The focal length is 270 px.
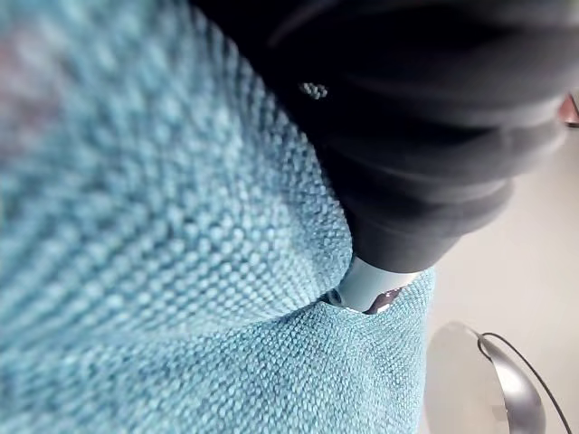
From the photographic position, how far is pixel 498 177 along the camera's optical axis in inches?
2.65

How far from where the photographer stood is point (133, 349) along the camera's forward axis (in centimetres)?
6.9

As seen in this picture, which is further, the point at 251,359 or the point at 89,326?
the point at 251,359

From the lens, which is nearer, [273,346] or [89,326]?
[89,326]

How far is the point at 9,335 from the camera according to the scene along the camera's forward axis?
5.0 cm

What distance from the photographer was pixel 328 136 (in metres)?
0.078

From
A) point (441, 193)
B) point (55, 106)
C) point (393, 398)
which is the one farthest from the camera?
point (393, 398)

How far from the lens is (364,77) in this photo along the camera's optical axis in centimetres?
6.2

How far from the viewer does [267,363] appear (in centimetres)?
8.5

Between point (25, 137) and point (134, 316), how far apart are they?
4.0cm

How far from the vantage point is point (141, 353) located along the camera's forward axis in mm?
71

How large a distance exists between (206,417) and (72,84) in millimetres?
85

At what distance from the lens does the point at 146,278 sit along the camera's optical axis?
6.0 centimetres

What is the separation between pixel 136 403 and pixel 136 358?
11 millimetres

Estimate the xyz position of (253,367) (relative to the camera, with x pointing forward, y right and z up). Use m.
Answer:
(0.084, -0.013, -0.044)

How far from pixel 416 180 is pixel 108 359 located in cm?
8.7

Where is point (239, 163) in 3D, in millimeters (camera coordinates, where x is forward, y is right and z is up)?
(63, -13, 14)

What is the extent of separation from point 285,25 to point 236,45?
1.2 cm

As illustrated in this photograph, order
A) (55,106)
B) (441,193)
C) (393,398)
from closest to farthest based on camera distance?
(55,106) < (441,193) < (393,398)

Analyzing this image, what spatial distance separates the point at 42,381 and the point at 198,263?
0.038 metres

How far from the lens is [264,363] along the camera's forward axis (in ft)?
0.278

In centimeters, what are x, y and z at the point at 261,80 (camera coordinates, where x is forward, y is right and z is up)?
(6.4, -0.8, 3.4)
